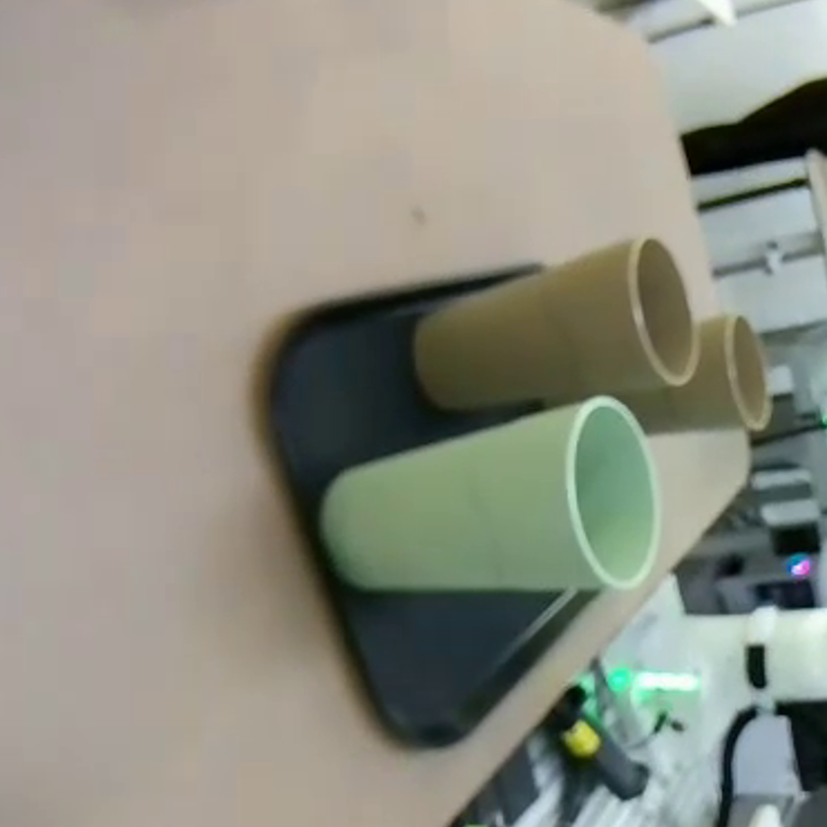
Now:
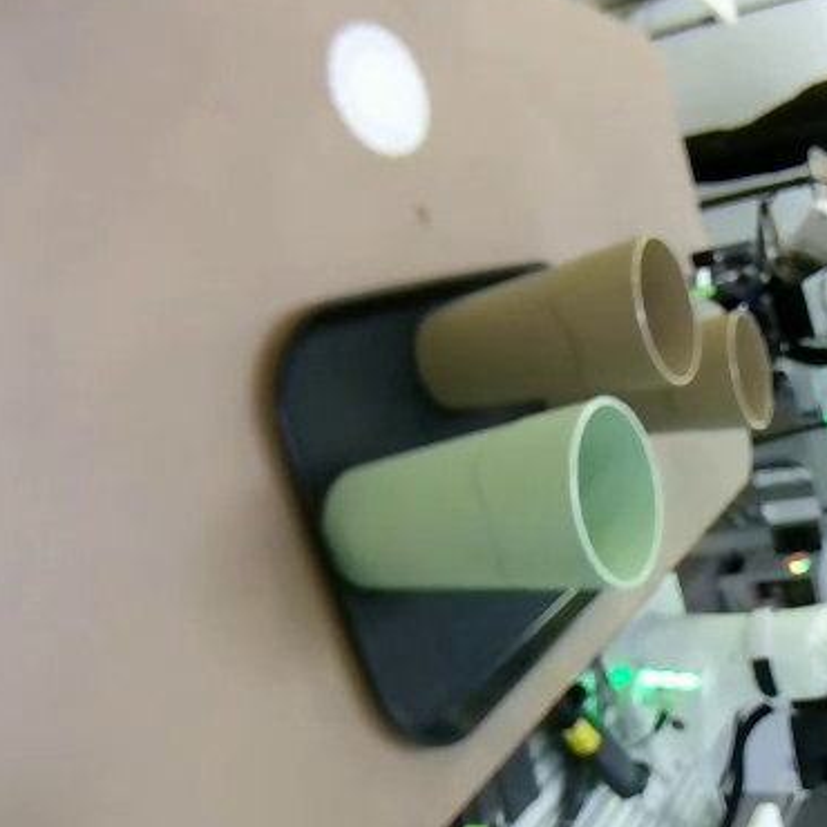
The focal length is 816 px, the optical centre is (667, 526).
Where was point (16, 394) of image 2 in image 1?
[13, 396]
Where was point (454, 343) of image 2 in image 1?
[451, 345]
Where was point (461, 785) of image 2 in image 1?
[460, 787]
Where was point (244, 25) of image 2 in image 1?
[241, 27]
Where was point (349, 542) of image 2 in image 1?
[347, 544]
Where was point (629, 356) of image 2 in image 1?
[626, 357]
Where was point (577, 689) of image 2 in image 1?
[576, 691]
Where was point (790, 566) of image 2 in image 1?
[789, 568]
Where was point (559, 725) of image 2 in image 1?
[558, 727]
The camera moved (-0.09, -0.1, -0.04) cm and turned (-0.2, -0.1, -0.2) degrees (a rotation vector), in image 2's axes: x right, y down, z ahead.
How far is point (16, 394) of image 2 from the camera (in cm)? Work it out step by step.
Same point in image 1: (13, 396)
Lens distortion: too large to triangulate
Estimated depth ≈ 24.5 cm
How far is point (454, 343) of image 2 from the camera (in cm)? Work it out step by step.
Same point in image 1: (451, 345)
Lens distortion: too large to triangulate
Estimated depth ≈ 45.9 cm
